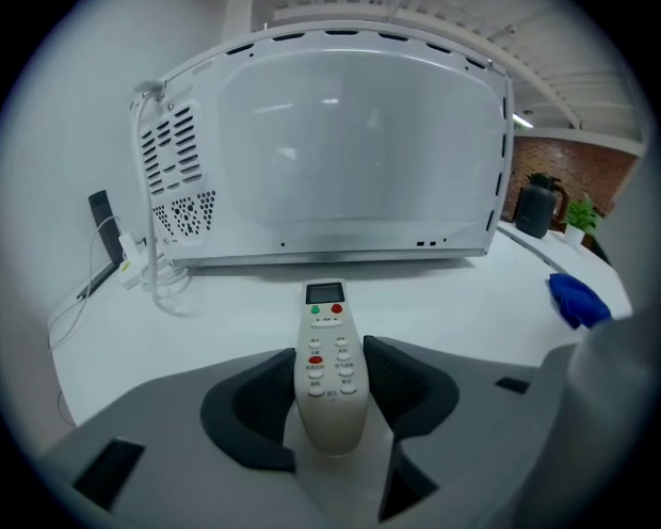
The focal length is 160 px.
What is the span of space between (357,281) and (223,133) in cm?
19.1

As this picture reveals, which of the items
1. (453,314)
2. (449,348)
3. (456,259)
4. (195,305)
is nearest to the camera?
(449,348)

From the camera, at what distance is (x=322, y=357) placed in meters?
0.086

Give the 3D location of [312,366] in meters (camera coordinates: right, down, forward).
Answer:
(-0.010, 0.057, 0.082)

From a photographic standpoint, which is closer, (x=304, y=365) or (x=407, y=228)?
(x=304, y=365)

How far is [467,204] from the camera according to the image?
0.128 meters

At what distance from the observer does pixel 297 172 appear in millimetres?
118

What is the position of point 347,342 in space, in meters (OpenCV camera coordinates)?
(0.010, 0.049, 0.094)

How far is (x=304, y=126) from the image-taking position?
95 millimetres

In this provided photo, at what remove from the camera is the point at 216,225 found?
0.487ft

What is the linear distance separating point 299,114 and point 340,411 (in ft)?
0.608

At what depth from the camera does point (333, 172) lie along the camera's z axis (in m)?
0.117

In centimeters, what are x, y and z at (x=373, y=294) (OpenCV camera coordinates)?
(4.4, 3.1, 15.9)

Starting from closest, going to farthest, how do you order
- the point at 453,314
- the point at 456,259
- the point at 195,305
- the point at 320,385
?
the point at 320,385
the point at 453,314
the point at 195,305
the point at 456,259

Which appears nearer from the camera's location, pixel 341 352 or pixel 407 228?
pixel 341 352

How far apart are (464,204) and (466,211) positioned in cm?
1.1

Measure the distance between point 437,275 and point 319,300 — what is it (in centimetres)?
15.2

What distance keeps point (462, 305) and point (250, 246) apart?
0.762 ft

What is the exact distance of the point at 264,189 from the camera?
0.416 feet

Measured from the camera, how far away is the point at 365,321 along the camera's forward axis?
133 mm

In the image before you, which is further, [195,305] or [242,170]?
[195,305]

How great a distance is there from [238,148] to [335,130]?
8.0 centimetres

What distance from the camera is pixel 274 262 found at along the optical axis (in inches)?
7.04
